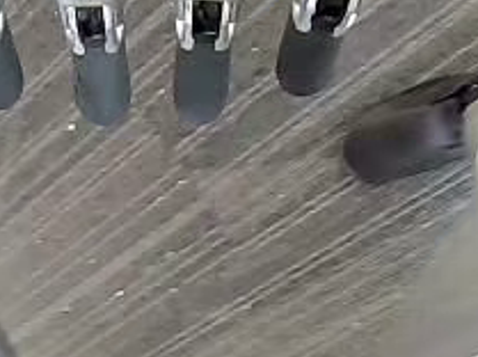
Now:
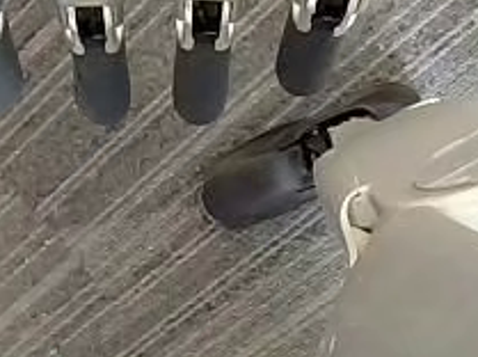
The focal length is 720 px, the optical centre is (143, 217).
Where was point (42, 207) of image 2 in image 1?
[180, 146]
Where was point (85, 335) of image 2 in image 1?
[208, 276]
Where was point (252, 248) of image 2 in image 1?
[388, 205]
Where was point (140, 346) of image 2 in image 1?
[260, 293]
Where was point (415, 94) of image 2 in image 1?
out of view
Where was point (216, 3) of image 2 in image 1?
on the gripper
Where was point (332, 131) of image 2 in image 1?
out of view
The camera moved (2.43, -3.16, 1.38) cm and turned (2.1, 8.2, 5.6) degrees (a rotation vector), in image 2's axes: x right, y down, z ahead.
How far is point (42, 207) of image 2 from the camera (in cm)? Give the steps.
Match in image 1: (180, 146)
Lens distortion: small
With the camera's turn undone = (180, 146) rotated by (-2.1, -8.2, -5.6) degrees = (71, 174)
Shift in y = 174 − 207 = -33 px
Pixels from centre = 174 − 217 = -43 px
Depth = (focal length × move down − pixels from centre × move ahead) / shift = (720 × (-3.16) − (-43) × 1.38) / (-33) = (-2275.2 − (-59.34)) / (-33) = -2215.86 / (-33) = 67.1 cm
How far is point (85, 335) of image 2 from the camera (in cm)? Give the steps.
Match in image 1: (208, 276)
Lens distortion: small
With the camera's turn undone = (208, 276) rotated by (-2.1, -8.2, -5.6) degrees = (112, 301)
Shift in y = 301 − 335 = -34 px
Pixels from centre = 301 − 217 = 84 px
Depth = (focal length × move down − pixels from centre × move ahead) / shift = (720 × (-3.16) − 84 × 1.38) / (-34) = (-2275.2 − 115.92) / (-34) = -2391.12 / (-34) = 70.3 cm
